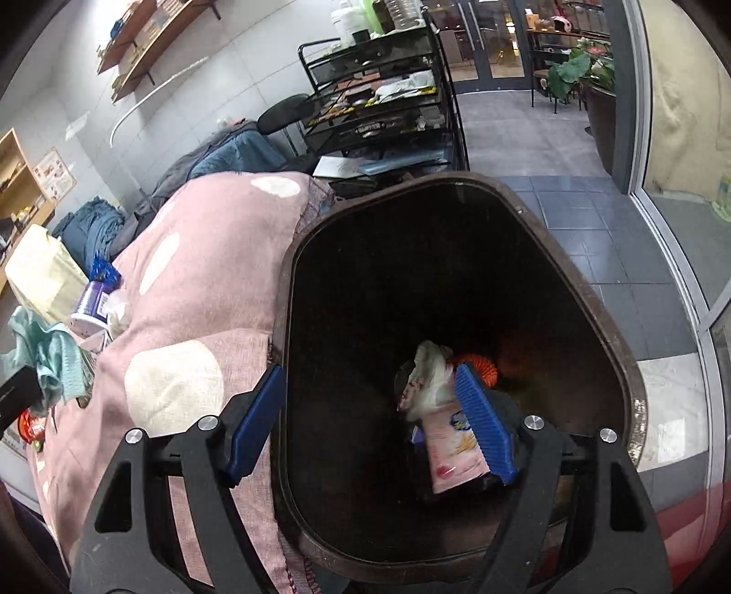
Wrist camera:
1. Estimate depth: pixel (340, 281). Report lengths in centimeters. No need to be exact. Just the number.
30
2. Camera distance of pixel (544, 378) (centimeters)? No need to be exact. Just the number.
21
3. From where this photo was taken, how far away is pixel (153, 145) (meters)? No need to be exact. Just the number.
1.37
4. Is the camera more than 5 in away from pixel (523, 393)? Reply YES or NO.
YES.
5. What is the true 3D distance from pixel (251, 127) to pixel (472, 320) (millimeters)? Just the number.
1258
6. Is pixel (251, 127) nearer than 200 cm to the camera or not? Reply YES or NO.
YES.
